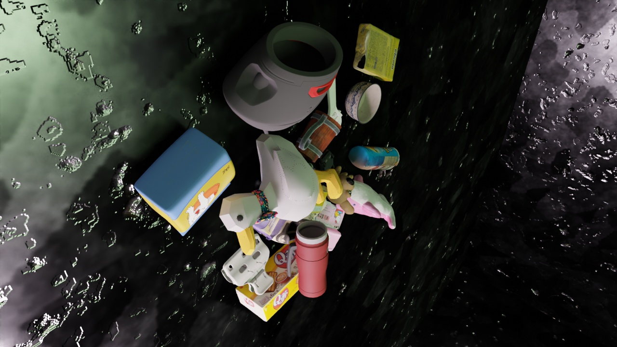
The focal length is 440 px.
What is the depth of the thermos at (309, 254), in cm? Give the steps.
Edges: (311, 220), (313, 297)
True size parallel to the image plane ≈ 19.9 cm
Size in the image = √((313 - 311)² + (297 - 220)²) = 77 px
Distance = focal length · true size / size in the image = 440 · 19.9 / 77 = 113.7 cm
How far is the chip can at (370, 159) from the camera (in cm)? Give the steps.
Edges: (348, 157), (399, 159)
True size parallel to the image plane ≈ 16.6 cm
Size in the image = √((399 - 348)² + (159 - 157)²) = 51 px
Distance = focal length · true size / size in the image = 440 · 16.6 / 51 = 143.2 cm
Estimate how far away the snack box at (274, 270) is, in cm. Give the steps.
Edges: (238, 298), (295, 246)
True size parallel to the image plane ≈ 21.5 cm
Size in the image = √((295 - 238)² + (298 - 246)²) = 77 px
Distance = focal length · true size / size in the image = 440 · 21.5 / 77 = 122.9 cm
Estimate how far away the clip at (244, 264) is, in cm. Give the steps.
Edges: (227, 281), (265, 243)
True size parallel to the image plane ≈ 13.5 cm
Size in the image = √((265 - 227)² + (281 - 243)²) = 54 px
Distance = focal length · true size / size in the image = 440 · 13.5 / 54 = 110.0 cm
